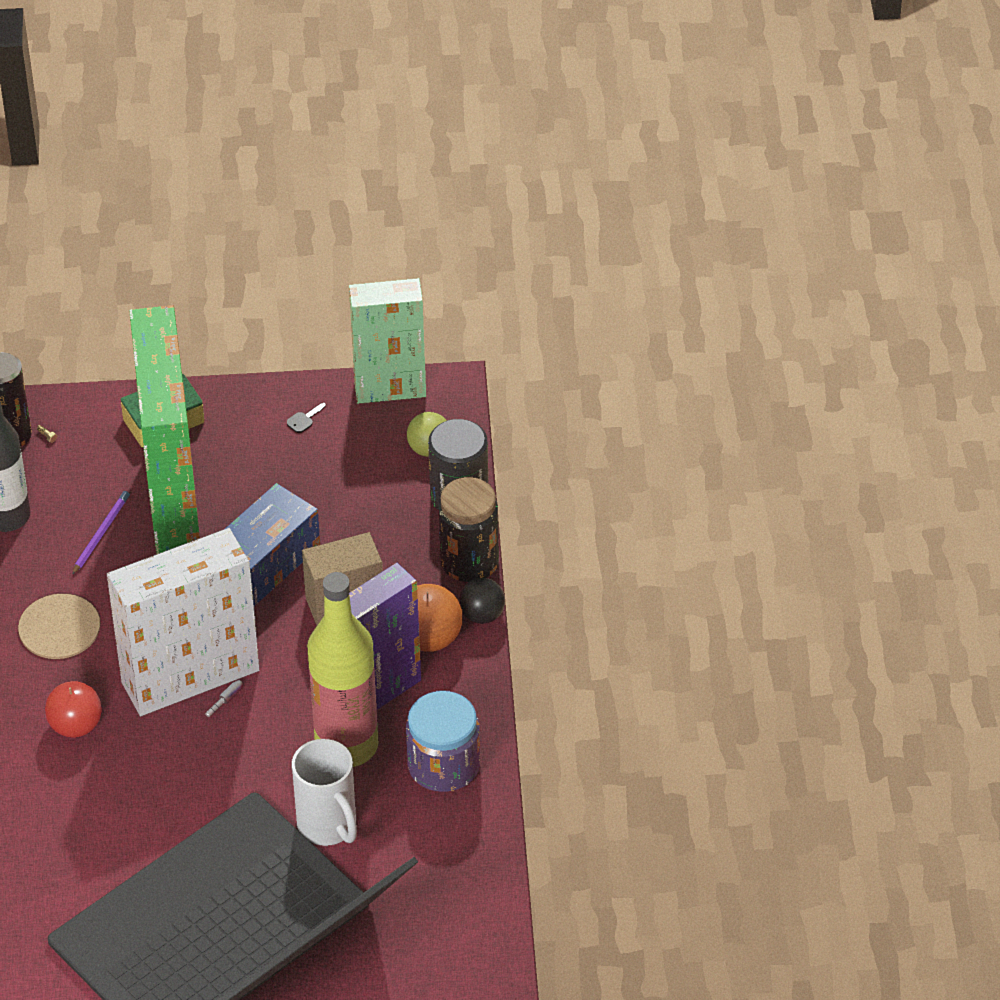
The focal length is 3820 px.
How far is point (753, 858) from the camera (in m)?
5.541
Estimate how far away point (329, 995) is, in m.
4.348
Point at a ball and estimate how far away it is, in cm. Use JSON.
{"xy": [482, 600], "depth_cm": 466.1}
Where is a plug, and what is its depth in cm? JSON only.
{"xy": [226, 696], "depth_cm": 461.6}
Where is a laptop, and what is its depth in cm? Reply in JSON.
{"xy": [214, 912], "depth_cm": 440.8}
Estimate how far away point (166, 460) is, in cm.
461.1
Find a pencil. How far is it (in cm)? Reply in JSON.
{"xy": [101, 531], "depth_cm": 479.4}
